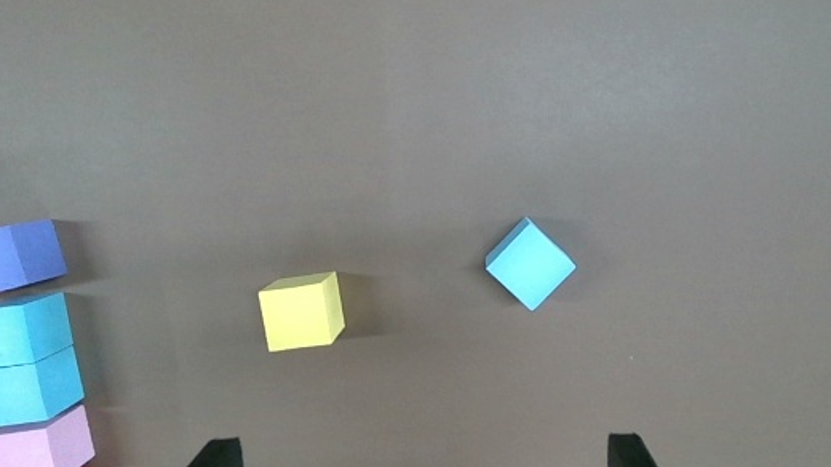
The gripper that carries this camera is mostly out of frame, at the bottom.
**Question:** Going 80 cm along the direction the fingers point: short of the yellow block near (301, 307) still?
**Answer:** no

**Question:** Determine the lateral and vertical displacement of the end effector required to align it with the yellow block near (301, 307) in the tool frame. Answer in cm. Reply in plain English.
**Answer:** The alignment correction needed for the yellow block near (301, 307) in gripper coordinates is 14.3 cm to the left and 7.1 cm down.

